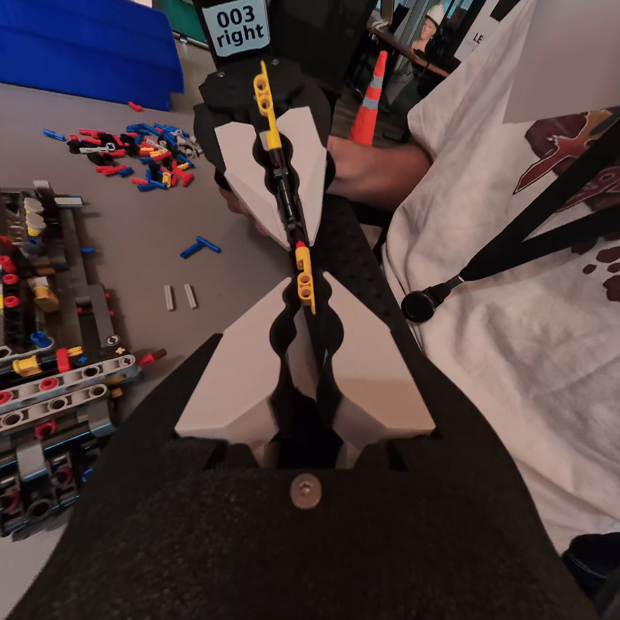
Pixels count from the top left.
Would the spot at pixel (284, 41) be farther from the viewpoint than the spot at pixel (346, 238)? yes
Please report the distance between the lens and the spot at pixel (109, 386). 15.3 centimeters
Depth reading at the spot at pixel (265, 370)? 8.1 centimeters
What margin of depth does the spot at pixel (4, 145) have over the spot at pixel (362, 313)? 13.0 centimeters
Tell me how far it is between the spot at pixel (20, 452) and the spot at pixel (346, 238). 28.1 centimeters
